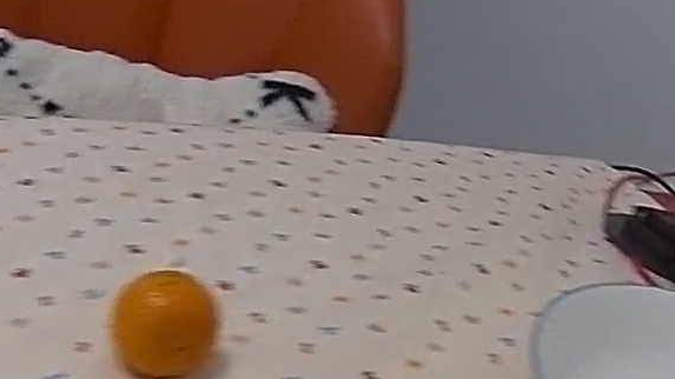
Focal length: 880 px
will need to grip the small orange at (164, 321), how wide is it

About 3.8cm.

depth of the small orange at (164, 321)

About 30.5cm.

